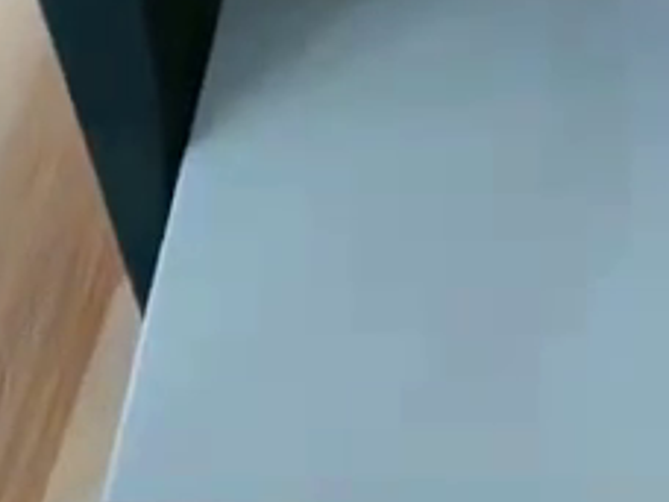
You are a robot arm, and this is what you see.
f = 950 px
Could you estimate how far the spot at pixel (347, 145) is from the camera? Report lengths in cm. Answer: about 8.4 cm
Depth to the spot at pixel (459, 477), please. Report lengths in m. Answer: about 0.066 m
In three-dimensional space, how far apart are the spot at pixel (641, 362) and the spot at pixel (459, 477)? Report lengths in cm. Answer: about 1.7 cm
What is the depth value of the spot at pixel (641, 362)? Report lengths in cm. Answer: about 7.0 cm
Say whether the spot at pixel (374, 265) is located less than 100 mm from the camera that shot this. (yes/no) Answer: yes
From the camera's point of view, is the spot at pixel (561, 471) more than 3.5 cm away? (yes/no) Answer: yes
